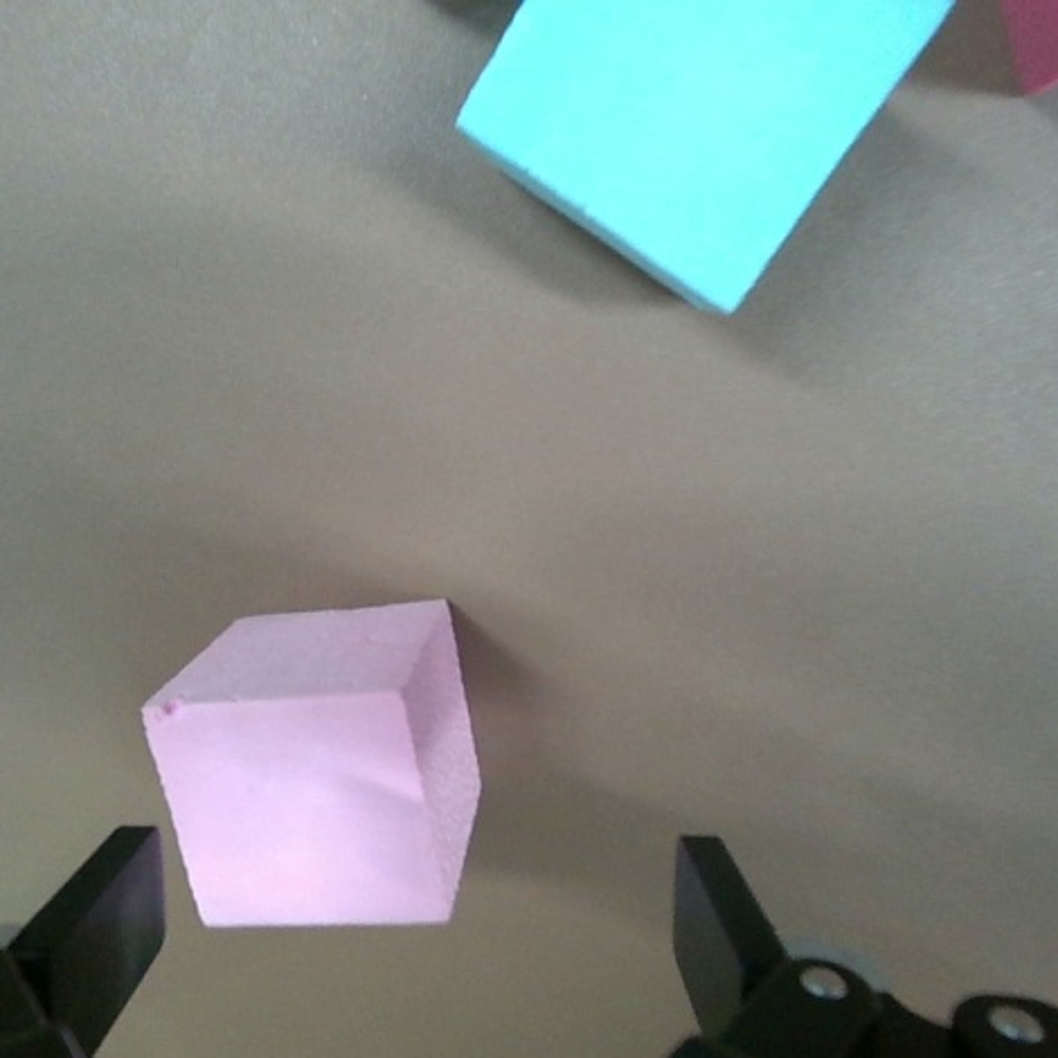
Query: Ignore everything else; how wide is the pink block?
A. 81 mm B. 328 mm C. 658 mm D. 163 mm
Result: A
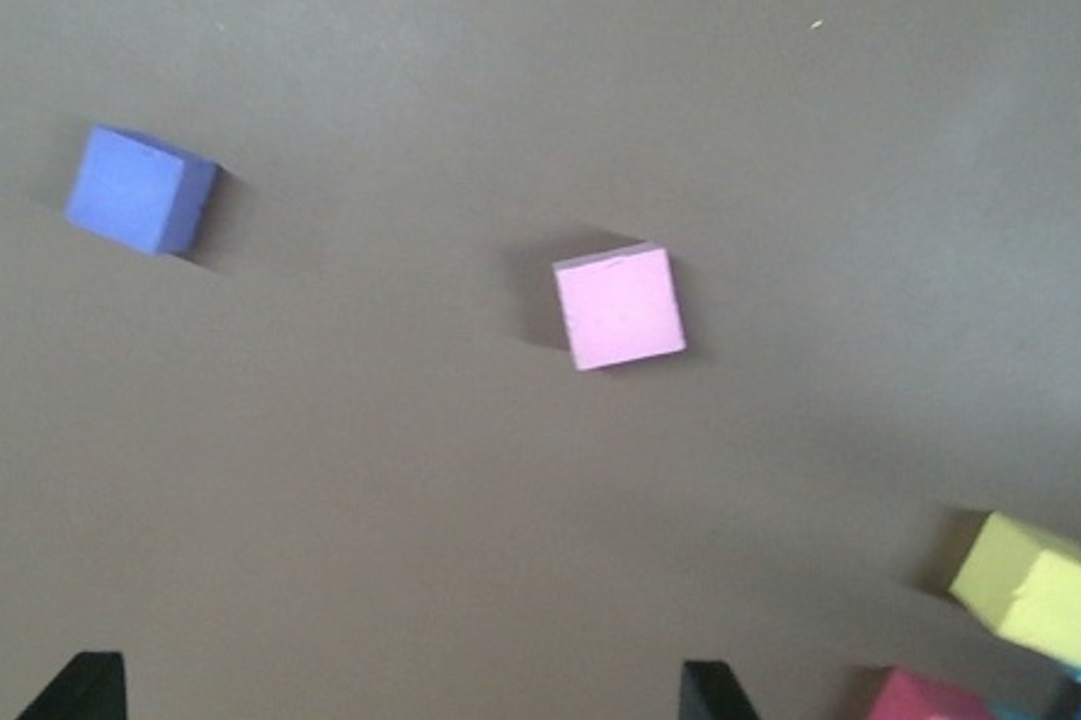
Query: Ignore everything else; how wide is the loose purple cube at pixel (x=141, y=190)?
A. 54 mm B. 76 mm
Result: B
